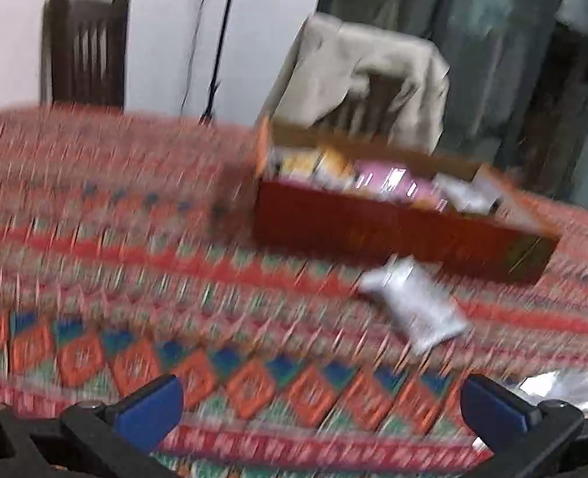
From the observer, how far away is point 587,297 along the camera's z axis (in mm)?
440

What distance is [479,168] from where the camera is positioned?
59.3 cm

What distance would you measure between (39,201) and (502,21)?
2.632 metres

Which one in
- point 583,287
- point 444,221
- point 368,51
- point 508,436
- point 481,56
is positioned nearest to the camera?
point 508,436

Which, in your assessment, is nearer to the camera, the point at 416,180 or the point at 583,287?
the point at 583,287

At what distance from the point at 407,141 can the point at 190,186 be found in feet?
3.352

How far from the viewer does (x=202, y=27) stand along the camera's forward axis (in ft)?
5.365

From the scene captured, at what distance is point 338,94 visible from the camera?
50.78 inches

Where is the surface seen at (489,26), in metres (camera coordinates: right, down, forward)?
(1.126, -1.285, 2.181)

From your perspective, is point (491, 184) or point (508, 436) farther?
point (491, 184)

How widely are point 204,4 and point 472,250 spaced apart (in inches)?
64.02

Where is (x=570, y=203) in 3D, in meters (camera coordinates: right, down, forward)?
(1.686, -0.250, 2.285)

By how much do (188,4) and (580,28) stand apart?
101.02 inches

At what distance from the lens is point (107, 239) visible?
0.353 meters

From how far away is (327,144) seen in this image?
1.874ft

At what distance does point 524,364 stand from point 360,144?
36.3 cm

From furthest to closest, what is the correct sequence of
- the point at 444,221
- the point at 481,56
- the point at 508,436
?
the point at 481,56
the point at 444,221
the point at 508,436

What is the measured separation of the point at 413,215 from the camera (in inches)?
15.05

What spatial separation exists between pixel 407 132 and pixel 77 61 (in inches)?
38.77

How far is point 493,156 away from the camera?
223.0 centimetres

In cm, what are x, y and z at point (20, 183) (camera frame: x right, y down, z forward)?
(-30.3, -6.6, 41.2)

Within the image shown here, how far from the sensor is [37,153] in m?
0.490

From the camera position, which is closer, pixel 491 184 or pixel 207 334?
pixel 207 334
